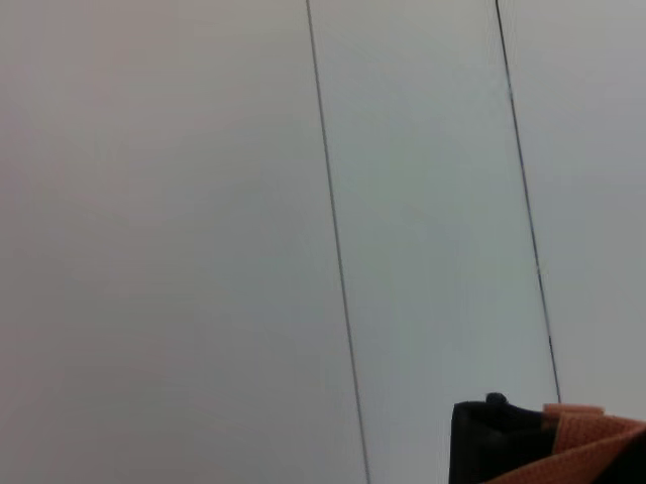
in the picture how much farther away point column 292, row 86 is than point column 105, row 443
Report lengths in centimetres. Roughly is fine. Just the number. 15
Find the distance between point column 292, row 86 and point column 338, row 236. Report lengths in centimetres. Roughly is fine. Just the number. 15
Depth to point column 582, row 340, please. Report lengths in centimetres. Roughly is fine. Just the number. 82
Can you estimate how far point column 105, row 443 is from point column 190, row 411? Report lengths in centimetres. Roughly is fine. Just the number. 6
Next: depth of point column 338, row 236 minus depth of point column 105, row 362. Report lengths in centimetres. Roughly is fine. Just the number. 15
what depth is point column 223, row 285 at
Report lengths in centimetres. Roughly is fine. Just the number. 49
Work out how far point column 190, row 411 is from the camera's viewpoint. Report lengths in centimetres. Roughly is fine. Just the number. 46
Next, the distance between point column 105, row 362 and point column 223, row 285. Report lengths in centimetres. Roughly is fine. Just the number. 11
